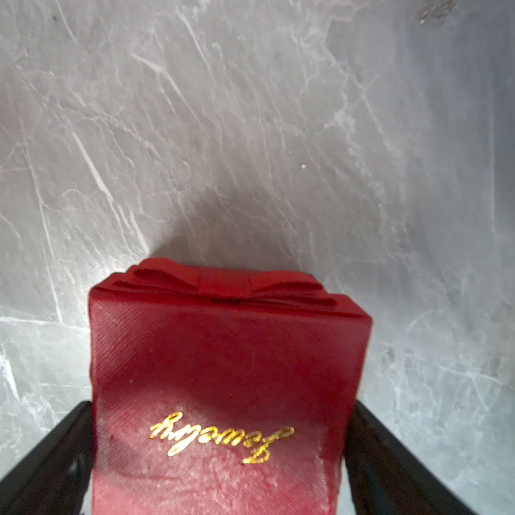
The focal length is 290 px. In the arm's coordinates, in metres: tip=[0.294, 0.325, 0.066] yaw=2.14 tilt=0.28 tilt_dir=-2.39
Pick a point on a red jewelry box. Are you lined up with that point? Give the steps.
Red jewelry box: at (229, 355)
Where the gripper would land: (220, 415)
Gap right in the image ≈ 0.003 m
Gap up in the image ≈ 0.024 m
Image right, in the arm's axes = (cos(yaw), sin(yaw)) = (cos(2.14), sin(2.14)) = (-0.539, 0.842)
Image up, in the arm's axes = (-sin(yaw), cos(yaw)) = (-0.842, -0.539)
Move = gap right × image right + gap up × image up = 0.003 × (-0.539, 0.842) + 0.024 × (-0.842, -0.539) = (-0.022, -0.010) m
Goal = tip + move = (0.294, 0.325) + (-0.022, -0.010) = (0.272, 0.315) m
Length of the move = √((-0.022)² + (-0.010)²) = 0.024 m
Lined up (within 0.02 m)? 0.024 ≥ 0.02, so no
